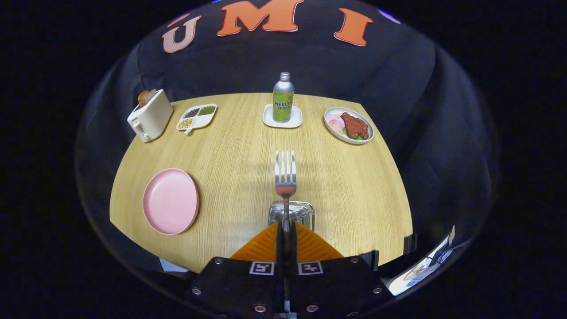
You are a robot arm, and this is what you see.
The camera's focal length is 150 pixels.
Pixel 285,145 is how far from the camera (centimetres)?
42.7

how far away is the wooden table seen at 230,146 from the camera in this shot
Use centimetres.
41.4

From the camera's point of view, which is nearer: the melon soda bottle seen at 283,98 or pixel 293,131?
melon soda bottle seen at 283,98

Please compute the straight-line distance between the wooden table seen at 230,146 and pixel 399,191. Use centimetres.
56.1

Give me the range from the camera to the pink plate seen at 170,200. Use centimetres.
29.0

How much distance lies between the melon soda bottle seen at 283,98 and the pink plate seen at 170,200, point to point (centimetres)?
46.1

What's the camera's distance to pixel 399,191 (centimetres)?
35.7

